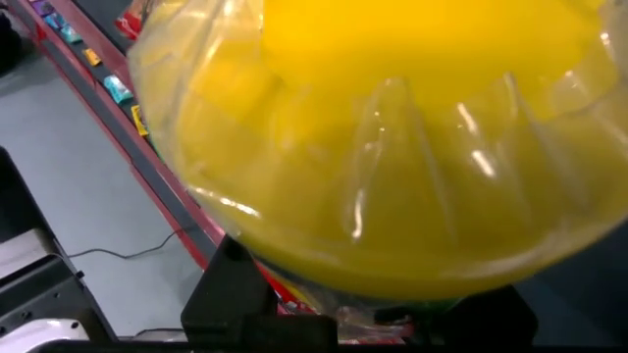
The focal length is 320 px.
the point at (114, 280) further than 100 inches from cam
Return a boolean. False
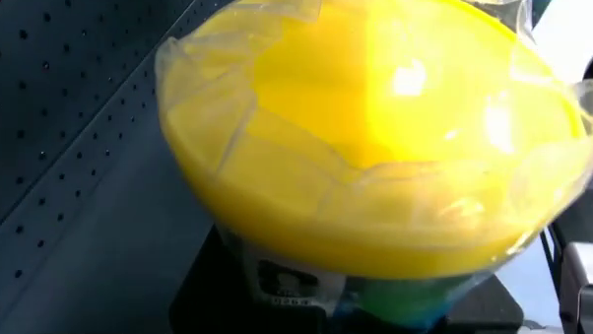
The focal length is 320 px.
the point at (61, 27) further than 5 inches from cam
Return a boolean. True
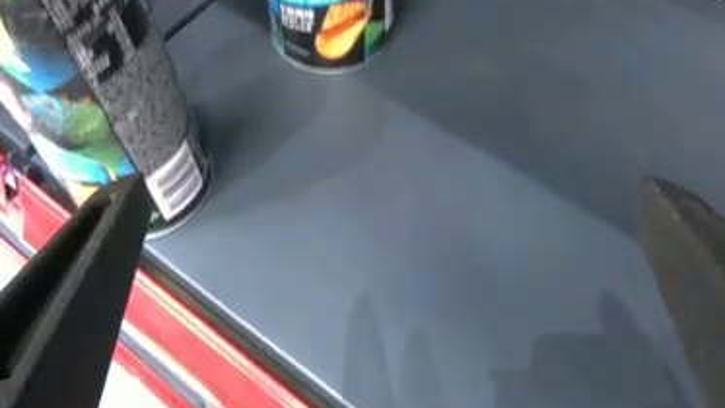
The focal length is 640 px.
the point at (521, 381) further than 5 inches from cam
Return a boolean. True
